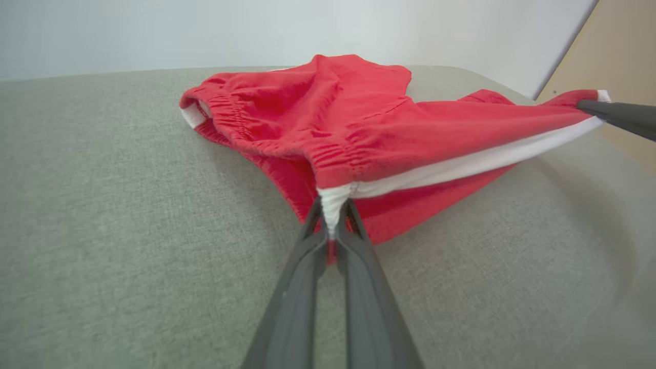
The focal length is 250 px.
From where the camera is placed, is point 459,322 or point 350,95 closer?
point 459,322

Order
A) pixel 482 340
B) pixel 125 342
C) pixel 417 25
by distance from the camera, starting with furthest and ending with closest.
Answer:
pixel 417 25, pixel 482 340, pixel 125 342

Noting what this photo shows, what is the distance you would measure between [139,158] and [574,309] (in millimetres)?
315

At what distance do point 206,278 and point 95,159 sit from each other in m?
0.120

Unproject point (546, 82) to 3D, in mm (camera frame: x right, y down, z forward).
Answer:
(1019, -434, 1114)

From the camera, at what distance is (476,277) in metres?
0.162

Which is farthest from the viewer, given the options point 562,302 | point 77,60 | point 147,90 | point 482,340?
point 77,60

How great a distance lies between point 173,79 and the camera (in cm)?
28.7

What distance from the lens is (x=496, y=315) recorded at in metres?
0.147

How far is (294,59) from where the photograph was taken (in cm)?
56.1

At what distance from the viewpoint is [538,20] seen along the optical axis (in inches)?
33.22

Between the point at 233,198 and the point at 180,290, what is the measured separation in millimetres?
60

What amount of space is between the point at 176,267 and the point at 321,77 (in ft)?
0.767

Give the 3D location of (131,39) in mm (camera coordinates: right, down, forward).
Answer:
(-323, -229, 405)

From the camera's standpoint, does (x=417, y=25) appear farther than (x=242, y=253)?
Yes

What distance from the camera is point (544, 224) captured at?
21.1 centimetres

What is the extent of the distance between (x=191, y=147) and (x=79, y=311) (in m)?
0.117

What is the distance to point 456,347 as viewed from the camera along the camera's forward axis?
0.131 meters

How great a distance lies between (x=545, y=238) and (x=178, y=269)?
266mm

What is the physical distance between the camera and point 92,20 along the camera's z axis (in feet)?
1.205

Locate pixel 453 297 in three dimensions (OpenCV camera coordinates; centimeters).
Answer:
(7.7, 7.3, 14.9)

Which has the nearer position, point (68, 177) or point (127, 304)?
point (127, 304)

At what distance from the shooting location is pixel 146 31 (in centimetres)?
40.8
